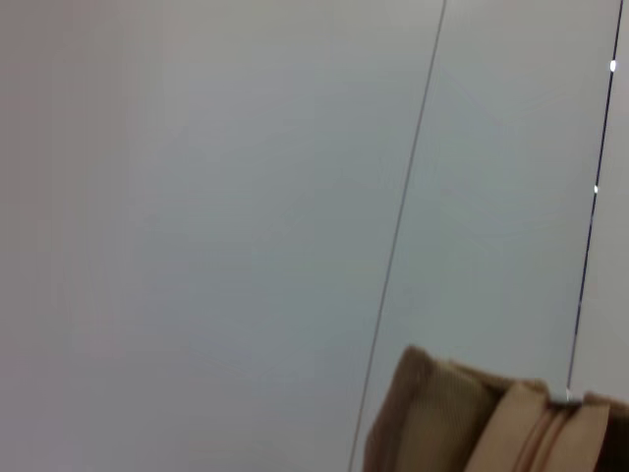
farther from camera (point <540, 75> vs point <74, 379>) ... Point <540, 75>
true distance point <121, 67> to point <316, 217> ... 19.2 centimetres
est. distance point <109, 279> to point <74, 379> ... 6.2 centimetres
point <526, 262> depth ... 76.0 centimetres
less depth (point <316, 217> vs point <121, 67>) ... Point <121, 67>
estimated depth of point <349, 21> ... 52.3 centimetres
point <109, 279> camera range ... 37.3 centimetres
